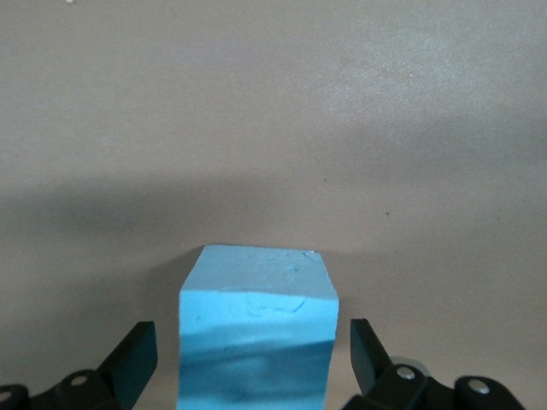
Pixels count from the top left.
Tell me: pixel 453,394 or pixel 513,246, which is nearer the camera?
Pixel 453,394.
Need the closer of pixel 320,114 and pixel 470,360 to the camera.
Closer: pixel 320,114
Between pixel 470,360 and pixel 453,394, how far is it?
I get 0.117 metres.
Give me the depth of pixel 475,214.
0.177 metres, roughly.
